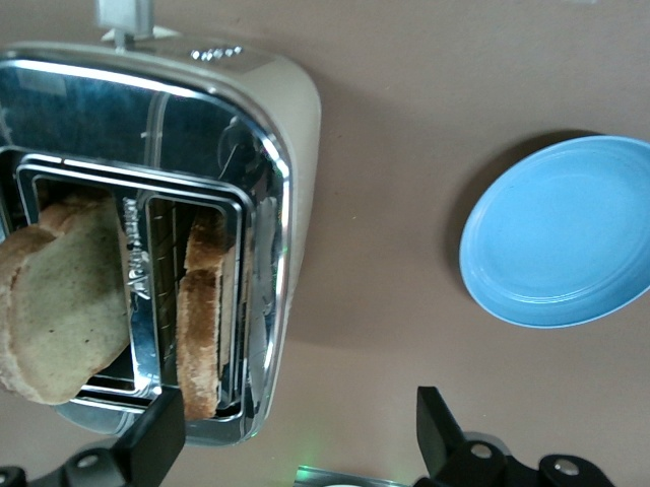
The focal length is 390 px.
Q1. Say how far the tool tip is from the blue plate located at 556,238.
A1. Distance is 31.8 cm.

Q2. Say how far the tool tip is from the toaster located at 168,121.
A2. Distance is 12.7 cm.

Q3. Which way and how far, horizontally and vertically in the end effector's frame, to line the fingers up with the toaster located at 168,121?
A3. Move the gripper 5.5 cm to the left and 11.4 cm up.

